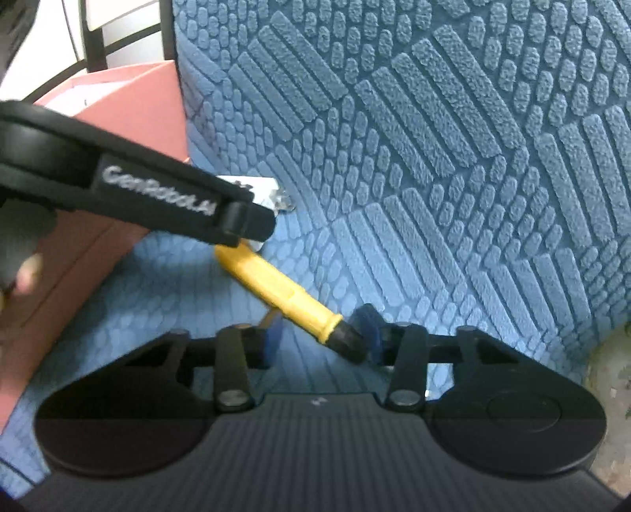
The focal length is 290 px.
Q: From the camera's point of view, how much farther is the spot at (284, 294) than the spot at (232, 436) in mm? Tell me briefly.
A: 99 mm more distance.
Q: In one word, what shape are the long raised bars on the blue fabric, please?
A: Rectangular
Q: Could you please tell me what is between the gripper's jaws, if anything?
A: A yellow rod-like object with a black end
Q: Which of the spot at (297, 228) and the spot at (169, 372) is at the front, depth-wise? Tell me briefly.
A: Going with the spot at (169, 372).
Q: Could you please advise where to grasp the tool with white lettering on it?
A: By its black handle
